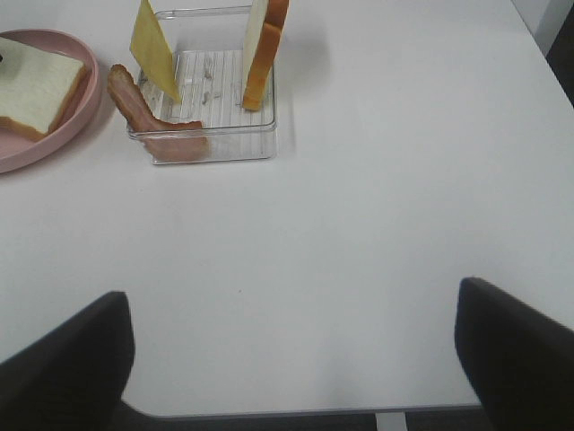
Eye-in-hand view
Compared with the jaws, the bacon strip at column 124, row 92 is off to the left.
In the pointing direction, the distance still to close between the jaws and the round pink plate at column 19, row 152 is 12.0 inches.
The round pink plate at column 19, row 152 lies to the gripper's left.
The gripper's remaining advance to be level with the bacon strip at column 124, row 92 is 11.7 inches.
